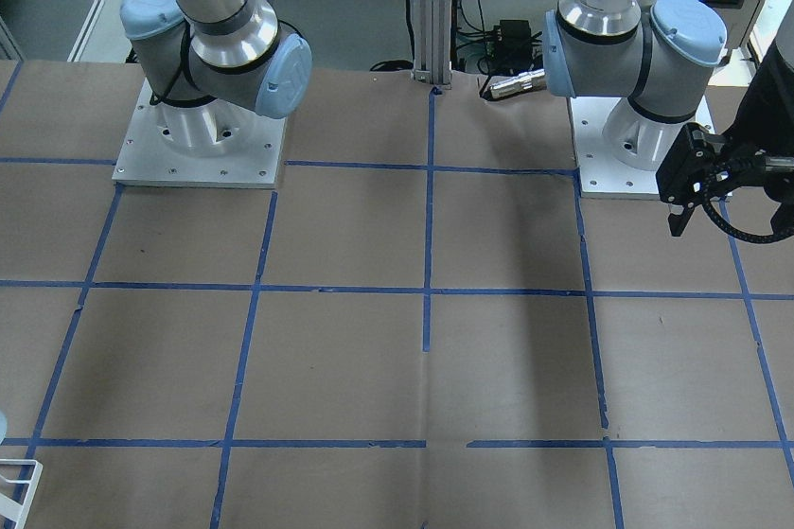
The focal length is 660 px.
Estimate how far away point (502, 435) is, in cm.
86.3
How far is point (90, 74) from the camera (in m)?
1.161
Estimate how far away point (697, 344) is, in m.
0.948
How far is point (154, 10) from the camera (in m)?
0.883
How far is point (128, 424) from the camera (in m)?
0.847
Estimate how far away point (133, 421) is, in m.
0.852
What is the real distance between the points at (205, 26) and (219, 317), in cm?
37.4
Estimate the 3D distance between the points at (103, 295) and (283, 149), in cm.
36.3
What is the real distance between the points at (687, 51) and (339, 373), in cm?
66.0
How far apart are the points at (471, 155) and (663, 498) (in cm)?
63.1
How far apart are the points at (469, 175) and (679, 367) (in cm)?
46.1
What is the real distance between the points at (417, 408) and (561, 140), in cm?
56.2
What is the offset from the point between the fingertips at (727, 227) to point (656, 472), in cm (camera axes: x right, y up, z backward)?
1.4, -26.5, -27.9
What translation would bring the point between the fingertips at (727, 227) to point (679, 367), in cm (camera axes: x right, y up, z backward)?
6.7, -13.3, -35.6
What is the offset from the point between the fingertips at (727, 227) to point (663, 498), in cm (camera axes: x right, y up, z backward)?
1.9, -29.4, -26.3
